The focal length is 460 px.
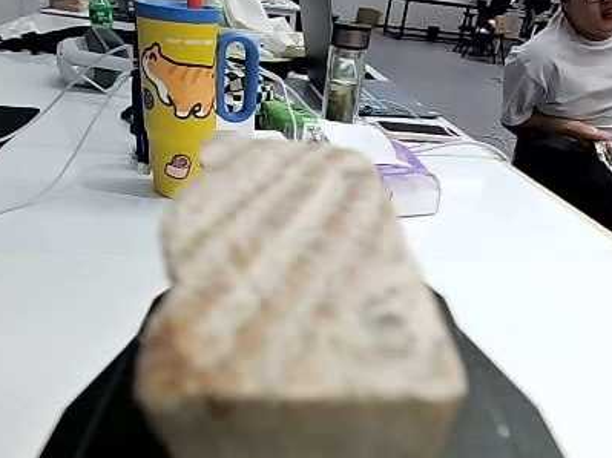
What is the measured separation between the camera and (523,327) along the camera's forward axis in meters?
0.403

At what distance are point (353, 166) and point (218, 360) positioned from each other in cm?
4.1

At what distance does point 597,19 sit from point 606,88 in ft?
0.606

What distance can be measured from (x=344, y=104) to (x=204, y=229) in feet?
2.480

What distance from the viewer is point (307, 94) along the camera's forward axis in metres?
1.069

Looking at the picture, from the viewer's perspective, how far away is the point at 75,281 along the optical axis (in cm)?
38.5

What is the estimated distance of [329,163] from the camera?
80 mm

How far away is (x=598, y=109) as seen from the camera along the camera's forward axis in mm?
1353

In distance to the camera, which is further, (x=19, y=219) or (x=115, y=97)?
(x=115, y=97)

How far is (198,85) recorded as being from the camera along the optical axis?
0.491 metres

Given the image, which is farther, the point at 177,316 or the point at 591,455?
the point at 591,455

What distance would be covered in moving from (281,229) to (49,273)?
0.390 meters

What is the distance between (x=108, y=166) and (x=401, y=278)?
612 millimetres

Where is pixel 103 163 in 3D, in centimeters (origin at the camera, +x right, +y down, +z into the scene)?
(-26.9, -8.7, 61.4)

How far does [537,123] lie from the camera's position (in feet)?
4.730

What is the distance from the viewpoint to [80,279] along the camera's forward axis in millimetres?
388

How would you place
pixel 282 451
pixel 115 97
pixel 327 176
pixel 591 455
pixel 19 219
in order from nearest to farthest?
pixel 282 451 < pixel 327 176 < pixel 591 455 < pixel 19 219 < pixel 115 97

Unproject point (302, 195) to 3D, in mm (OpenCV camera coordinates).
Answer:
(-1, -5, 74)

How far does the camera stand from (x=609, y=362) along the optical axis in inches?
14.78

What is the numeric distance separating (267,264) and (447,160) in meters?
0.766

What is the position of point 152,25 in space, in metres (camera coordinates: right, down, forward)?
(-0.151, -0.200, 0.460)

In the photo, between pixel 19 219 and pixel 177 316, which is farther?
pixel 19 219

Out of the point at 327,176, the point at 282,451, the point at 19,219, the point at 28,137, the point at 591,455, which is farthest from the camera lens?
the point at 28,137
